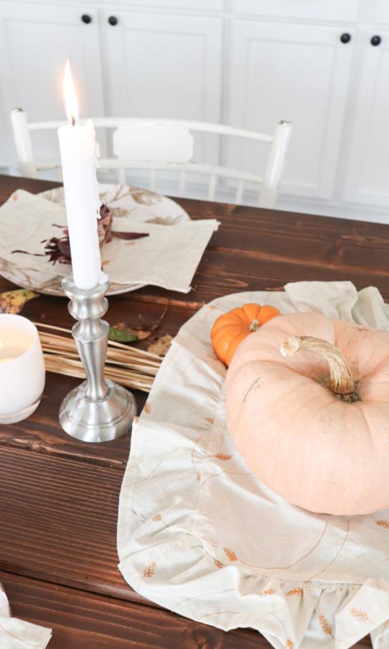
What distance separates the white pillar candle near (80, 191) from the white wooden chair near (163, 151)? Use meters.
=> 0.670 meters.
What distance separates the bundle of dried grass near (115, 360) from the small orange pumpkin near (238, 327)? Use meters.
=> 0.134 meters.
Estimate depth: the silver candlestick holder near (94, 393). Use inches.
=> 29.7 inches.
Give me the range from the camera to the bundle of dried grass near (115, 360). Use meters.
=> 0.834 meters.
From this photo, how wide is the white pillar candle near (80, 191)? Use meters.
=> 0.025 meters.
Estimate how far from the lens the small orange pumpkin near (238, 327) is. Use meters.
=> 0.818 meters.
